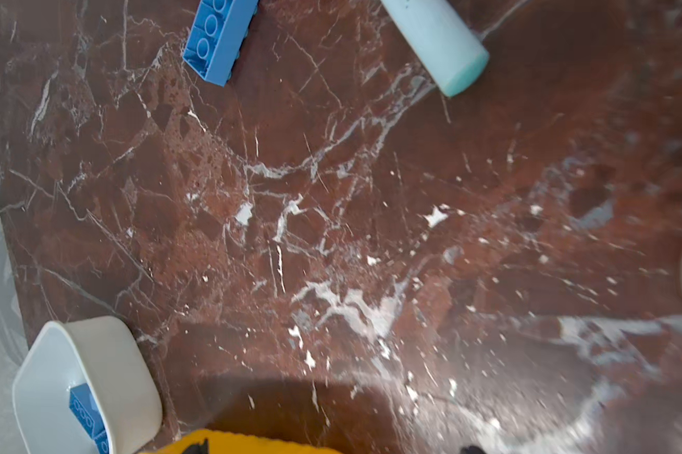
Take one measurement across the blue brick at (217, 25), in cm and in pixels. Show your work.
True size ≈ 4.1 cm
Edges: (195, 18), (246, 35)
Size in the image = √((246 - 195)² + (35 - 18)²) = 54 px
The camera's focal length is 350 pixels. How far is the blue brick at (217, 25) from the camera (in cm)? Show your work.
Distance from the camera = focal length × true size / size in the image = 350 × 4.1 / 54 = 26.6 cm
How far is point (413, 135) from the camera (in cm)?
21.2
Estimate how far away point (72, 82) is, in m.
0.40
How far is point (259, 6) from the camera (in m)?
0.26
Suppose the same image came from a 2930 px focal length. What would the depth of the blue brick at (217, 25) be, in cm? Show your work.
Distance from the camera = focal length × true size / size in the image = 2930 × 4.1 / 54 = 222.5 cm
